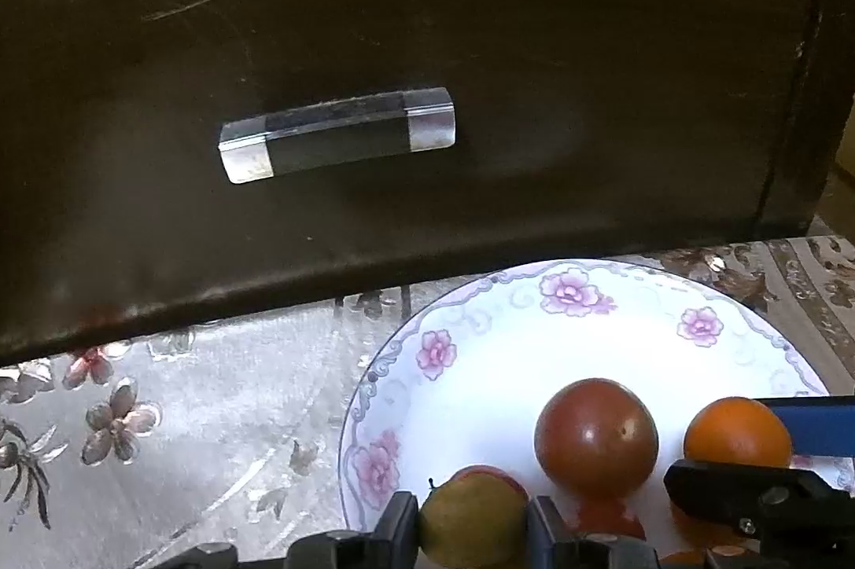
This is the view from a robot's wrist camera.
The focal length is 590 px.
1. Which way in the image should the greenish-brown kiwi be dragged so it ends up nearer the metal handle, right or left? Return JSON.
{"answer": "left"}
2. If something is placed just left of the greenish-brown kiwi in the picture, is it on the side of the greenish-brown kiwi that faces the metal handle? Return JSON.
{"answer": "yes"}
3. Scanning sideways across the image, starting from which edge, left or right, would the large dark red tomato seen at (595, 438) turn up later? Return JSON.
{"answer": "left"}
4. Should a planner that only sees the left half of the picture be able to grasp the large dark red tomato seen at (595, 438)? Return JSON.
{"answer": "no"}
